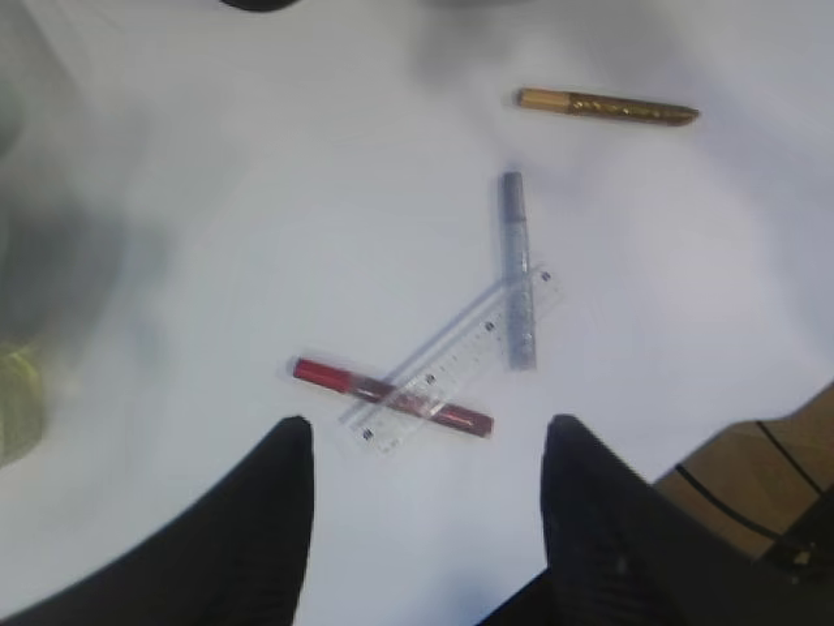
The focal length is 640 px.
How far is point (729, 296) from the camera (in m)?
0.45
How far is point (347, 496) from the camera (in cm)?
38.8
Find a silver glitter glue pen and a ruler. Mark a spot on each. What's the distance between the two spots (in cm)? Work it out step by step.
Silver glitter glue pen: at (514, 221), depth ≈ 40.8 cm
Ruler: at (473, 342), depth ≈ 41.0 cm
Gap across the image ≈ 8.2 cm
Depth gap = 41.0 - 40.8 = 0.2 cm
Straight-line distance = √(gap across the image² + depth gap²) = √(8.2² + 0.2²) = 8.2 cm
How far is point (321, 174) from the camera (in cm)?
39.6
